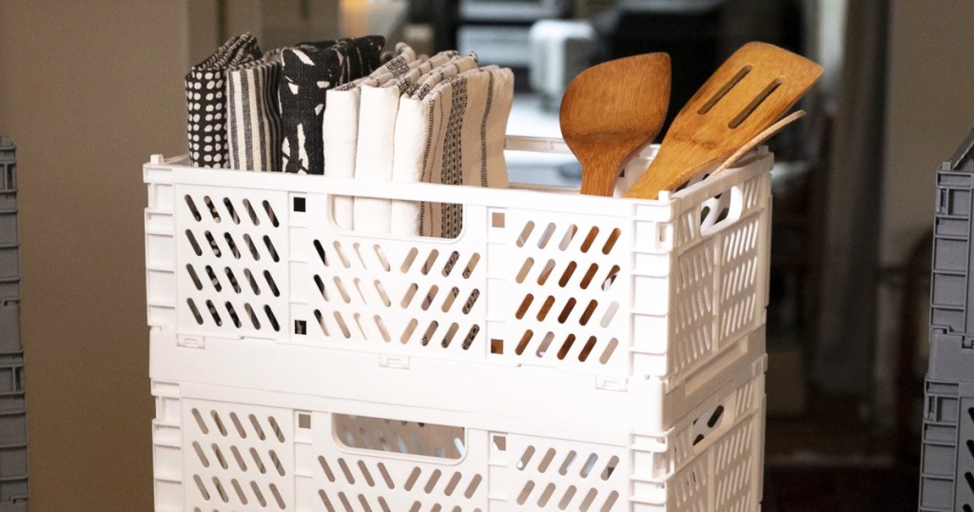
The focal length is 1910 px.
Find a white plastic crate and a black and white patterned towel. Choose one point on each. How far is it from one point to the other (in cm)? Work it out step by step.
White plastic crate: at (471, 280), depth ≈ 124.3 cm
Black and white patterned towel: at (312, 94), depth ≈ 130.2 cm
Offset in the image plane ≈ 16.6 cm
Depth offset = 130.2 - 124.3 = 5.9 cm
Straight-line distance = √(offset in the image plane² + depth offset²) = √(16.6² + 5.9²) = 17.6 cm
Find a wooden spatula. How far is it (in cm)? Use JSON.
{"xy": [727, 113], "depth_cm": 134.4}
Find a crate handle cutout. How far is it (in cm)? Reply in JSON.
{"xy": [399, 437], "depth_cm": 139.8}
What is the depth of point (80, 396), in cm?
164.9
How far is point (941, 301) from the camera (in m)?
1.271
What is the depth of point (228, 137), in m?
1.318
